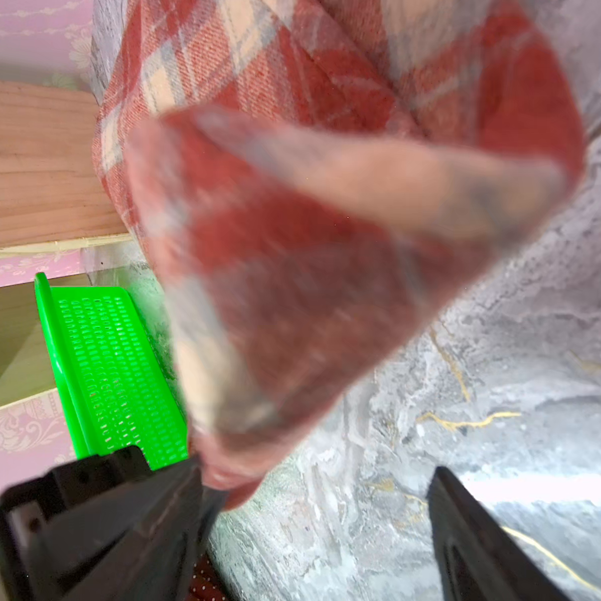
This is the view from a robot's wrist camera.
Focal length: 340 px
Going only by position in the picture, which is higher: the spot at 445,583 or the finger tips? The finger tips
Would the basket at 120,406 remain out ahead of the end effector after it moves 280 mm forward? No
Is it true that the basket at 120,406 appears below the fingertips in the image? No
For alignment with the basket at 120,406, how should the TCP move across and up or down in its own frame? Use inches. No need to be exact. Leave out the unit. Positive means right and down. -8, 6
